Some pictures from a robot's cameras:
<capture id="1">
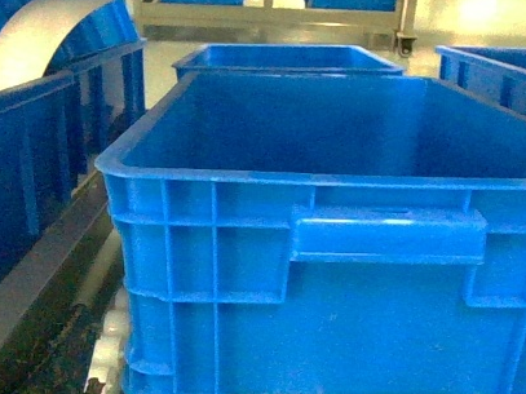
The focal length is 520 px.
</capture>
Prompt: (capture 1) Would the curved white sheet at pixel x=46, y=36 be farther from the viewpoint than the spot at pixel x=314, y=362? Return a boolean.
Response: true

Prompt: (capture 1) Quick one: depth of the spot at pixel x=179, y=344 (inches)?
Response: approx. 12.3in

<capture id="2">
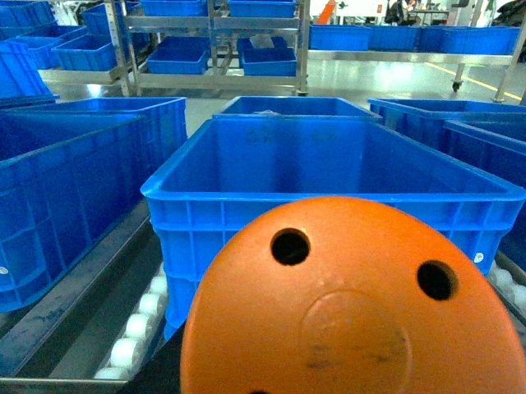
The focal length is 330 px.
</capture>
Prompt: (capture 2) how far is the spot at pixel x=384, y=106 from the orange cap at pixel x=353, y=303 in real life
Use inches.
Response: approx. 37.2in

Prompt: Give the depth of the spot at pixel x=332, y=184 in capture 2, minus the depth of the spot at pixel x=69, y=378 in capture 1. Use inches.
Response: 23.1in

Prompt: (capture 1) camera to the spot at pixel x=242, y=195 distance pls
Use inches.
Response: approx. 10.8in

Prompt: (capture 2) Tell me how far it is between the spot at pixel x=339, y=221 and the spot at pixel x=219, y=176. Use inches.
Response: approx. 23.6in

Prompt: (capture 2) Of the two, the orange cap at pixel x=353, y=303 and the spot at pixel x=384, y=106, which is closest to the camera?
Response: the orange cap at pixel x=353, y=303

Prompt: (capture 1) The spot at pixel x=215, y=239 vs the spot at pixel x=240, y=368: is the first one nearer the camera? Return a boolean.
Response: true

